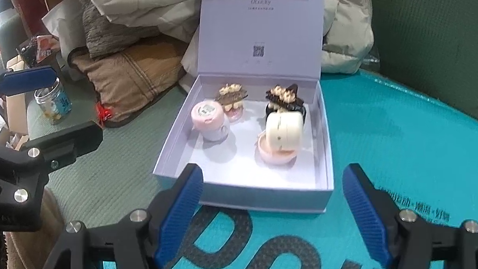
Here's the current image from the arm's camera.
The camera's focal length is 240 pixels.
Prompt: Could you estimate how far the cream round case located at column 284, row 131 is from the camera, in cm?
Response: Around 31.4 cm.

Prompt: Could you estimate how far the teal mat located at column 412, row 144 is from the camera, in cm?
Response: Around 38.4 cm.

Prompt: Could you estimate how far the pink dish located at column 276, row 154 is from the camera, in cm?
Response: Around 33.9 cm.

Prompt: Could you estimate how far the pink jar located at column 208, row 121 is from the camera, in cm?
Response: Around 33.9 cm.

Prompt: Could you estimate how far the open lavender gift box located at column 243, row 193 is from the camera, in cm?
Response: Around 27.1 cm.

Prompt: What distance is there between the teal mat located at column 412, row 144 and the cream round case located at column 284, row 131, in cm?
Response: Best guess: 25.3 cm.

